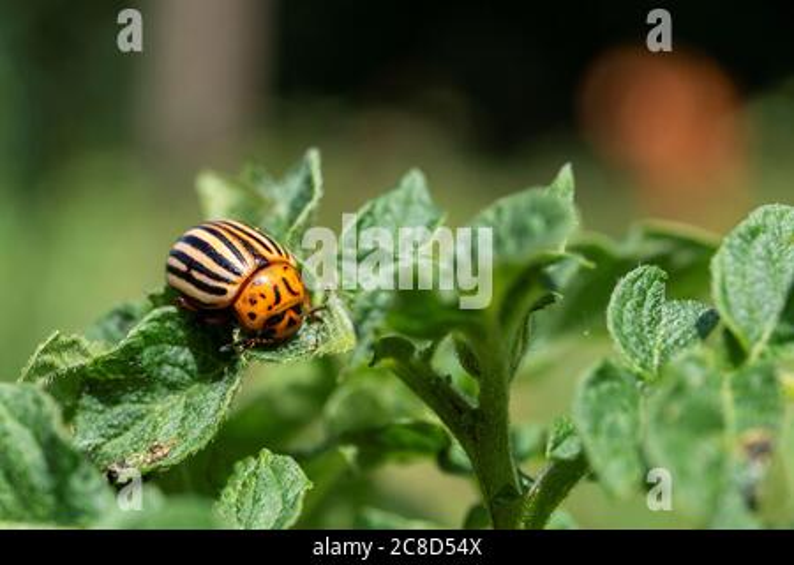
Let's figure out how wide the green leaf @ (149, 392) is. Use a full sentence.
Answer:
The green leaf @ (149, 392) is roughly 0.4 inches across.
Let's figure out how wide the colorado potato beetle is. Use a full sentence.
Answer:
The colorado potato beetle is roughly 0.3 inches across.
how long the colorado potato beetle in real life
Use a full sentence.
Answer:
At its longest, the colorado potato beetle measures roughly 0.4 inches.
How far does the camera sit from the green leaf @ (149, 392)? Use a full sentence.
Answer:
The distance between the lens and the green leaf @ (149, 392) is 4.5 inches.
